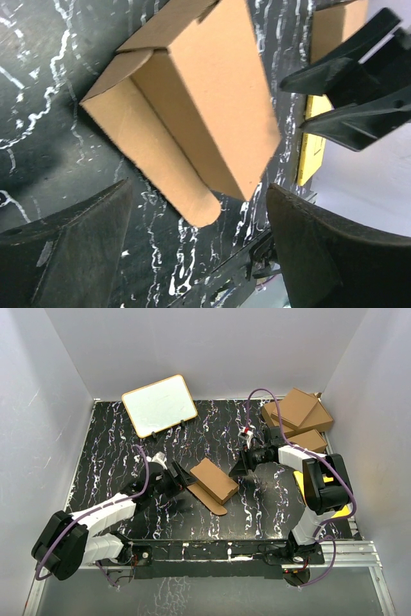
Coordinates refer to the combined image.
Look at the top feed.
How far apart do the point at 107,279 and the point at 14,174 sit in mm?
83

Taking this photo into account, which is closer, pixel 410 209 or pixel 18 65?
pixel 18 65

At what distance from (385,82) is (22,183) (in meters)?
0.324

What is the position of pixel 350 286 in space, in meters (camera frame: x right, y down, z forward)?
(0.040, 0.035, 0.066)

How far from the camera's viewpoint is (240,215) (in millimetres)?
384

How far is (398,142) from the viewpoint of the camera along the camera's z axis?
599 millimetres

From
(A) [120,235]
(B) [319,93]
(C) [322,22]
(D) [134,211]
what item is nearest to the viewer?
(A) [120,235]

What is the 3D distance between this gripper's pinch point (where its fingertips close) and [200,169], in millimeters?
106

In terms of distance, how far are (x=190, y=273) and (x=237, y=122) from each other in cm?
20.2

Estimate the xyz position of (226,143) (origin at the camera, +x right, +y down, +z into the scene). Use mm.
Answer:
(22, -10, 210)

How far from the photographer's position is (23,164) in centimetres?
14.4

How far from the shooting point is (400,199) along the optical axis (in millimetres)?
615

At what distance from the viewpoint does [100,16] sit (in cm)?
16.0

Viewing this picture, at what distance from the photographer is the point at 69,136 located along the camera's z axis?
0.161 meters

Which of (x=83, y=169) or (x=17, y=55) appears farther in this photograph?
(x=83, y=169)

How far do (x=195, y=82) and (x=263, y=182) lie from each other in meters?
0.298

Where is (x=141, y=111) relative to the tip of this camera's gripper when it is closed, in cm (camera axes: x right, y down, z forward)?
(-4.4, -5.2, 4.4)

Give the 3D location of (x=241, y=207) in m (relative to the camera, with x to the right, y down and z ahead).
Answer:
(0.060, 0.078, 0.378)

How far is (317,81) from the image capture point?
27.5 cm

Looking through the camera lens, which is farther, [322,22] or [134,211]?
[322,22]

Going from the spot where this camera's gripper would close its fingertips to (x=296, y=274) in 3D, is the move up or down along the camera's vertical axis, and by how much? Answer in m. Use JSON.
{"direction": "down", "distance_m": 0.029}

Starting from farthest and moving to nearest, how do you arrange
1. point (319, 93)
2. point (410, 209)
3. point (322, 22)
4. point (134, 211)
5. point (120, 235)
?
point (410, 209) → point (322, 22) → point (319, 93) → point (134, 211) → point (120, 235)

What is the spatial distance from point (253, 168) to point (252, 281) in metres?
0.326

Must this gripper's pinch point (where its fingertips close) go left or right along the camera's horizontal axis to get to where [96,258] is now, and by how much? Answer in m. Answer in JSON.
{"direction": "left", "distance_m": 0.040}

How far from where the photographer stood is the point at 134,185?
0.693ft

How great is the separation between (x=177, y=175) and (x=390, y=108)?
7.96 inches

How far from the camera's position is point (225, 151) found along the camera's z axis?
0.689 feet
